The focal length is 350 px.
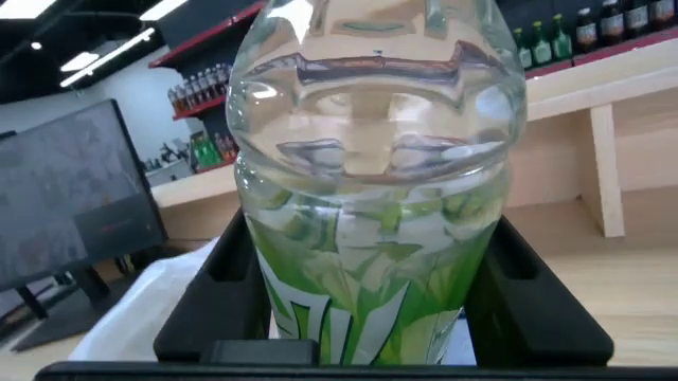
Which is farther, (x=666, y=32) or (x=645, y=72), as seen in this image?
(x=666, y=32)

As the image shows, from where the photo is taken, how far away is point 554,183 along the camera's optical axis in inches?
19.20

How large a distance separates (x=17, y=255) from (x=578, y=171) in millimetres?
1084

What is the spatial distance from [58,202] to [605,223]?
3.060 feet

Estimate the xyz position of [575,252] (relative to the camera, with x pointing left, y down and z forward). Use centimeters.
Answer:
(-26.1, 7.0, 37.5)

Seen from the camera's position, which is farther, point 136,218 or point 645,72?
point 136,218

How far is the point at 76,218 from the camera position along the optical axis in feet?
2.291

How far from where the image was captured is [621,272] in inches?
12.94

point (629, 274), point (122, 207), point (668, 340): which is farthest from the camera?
point (122, 207)

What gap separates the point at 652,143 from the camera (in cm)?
43.2

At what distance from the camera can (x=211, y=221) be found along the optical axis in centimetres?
82.1

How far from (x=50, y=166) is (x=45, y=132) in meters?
0.068

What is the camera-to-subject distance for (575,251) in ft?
1.234

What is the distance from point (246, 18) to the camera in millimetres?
1980

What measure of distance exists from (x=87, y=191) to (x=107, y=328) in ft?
1.466

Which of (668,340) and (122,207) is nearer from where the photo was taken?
(668,340)

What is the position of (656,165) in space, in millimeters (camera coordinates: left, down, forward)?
(-407, -30, 436)

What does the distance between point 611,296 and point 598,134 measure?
0.172 meters

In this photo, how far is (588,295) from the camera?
319 millimetres

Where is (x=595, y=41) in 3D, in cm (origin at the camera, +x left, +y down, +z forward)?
(-116.5, -66.7, 154.0)

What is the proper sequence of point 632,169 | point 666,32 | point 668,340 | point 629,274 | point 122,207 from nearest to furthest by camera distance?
point 668,340 < point 629,274 < point 632,169 < point 122,207 < point 666,32

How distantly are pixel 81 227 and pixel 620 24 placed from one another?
2.088 m

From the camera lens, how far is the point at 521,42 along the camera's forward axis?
1637 millimetres
